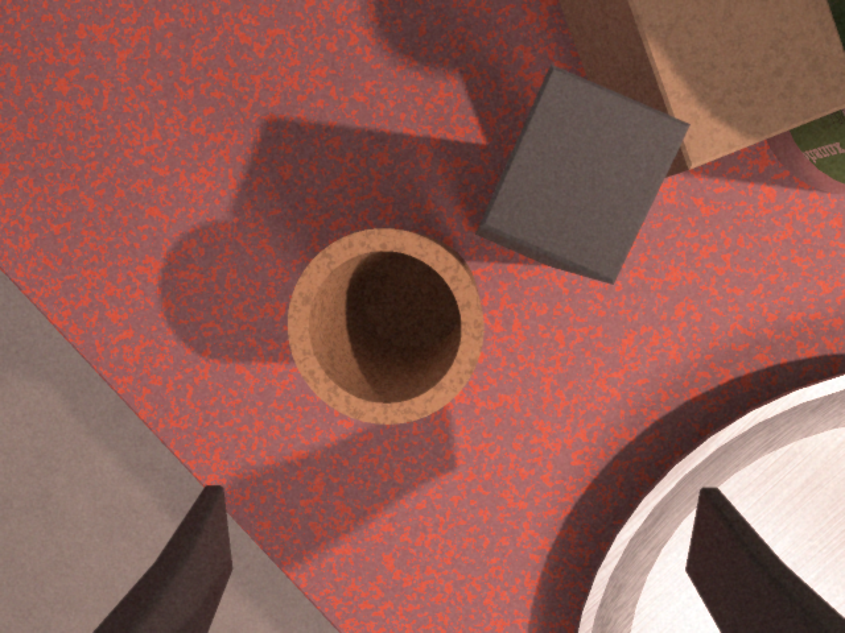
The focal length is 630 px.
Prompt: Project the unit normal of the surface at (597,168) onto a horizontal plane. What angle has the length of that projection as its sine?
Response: 0°.

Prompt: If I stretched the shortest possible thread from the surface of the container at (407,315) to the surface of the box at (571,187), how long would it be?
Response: 0.8 centimetres.

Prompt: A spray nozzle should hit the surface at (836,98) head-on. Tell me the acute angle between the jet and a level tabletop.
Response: 89°.

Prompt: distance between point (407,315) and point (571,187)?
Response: 10.8 centimetres.

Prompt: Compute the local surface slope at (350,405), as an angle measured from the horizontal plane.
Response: 0°.

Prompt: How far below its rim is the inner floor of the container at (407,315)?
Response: 7.1 centimetres.

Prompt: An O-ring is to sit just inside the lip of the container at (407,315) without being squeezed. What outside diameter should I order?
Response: 3.4 centimetres.

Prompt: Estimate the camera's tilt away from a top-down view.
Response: 8°.

